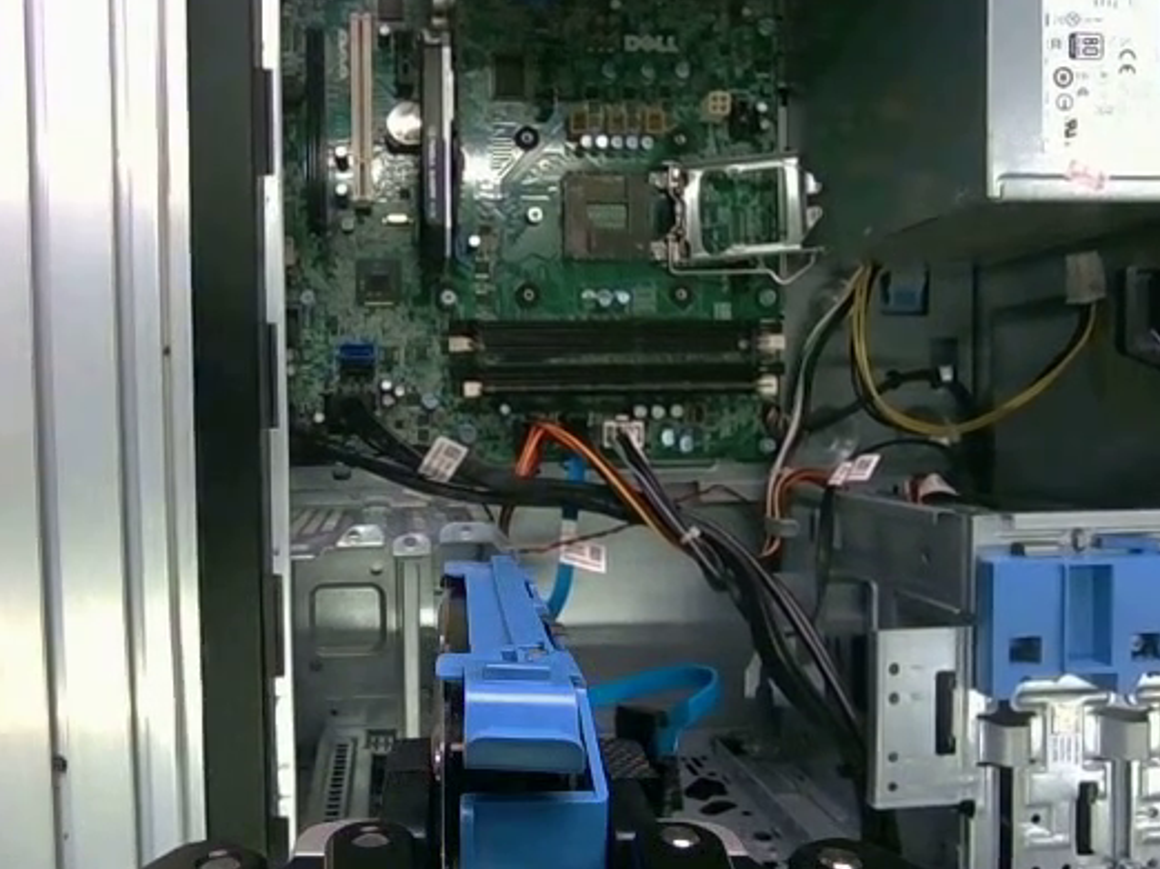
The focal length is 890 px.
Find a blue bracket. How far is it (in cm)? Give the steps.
Pixel: (530, 832)
Opposite edges: (464, 767), (599, 755)
Size in the image = √((599 - 464)² + (767 - 755)²) = 136 px
Physical size ≈ 2.0 cm
Distance = focal length · physical size / size in the image = 890 · 2.0 / 136 = 13.1 cm
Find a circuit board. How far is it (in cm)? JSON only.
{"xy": [543, 310], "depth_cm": 42.6}
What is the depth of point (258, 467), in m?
0.26
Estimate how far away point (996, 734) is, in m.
0.29
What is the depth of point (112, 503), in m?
0.43
